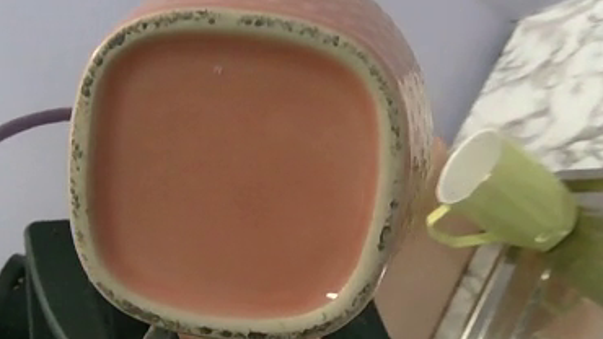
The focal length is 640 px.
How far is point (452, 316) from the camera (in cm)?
69.1
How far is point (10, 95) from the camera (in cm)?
77.4
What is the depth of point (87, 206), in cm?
9.7
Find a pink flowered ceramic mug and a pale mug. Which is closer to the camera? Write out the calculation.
Pink flowered ceramic mug: at (251, 145), depth ≈ 9.4 cm
Pale mug: at (494, 183), depth ≈ 55.6 cm
Comparison: 9.4 < 55.6
Closer to the camera: pink flowered ceramic mug
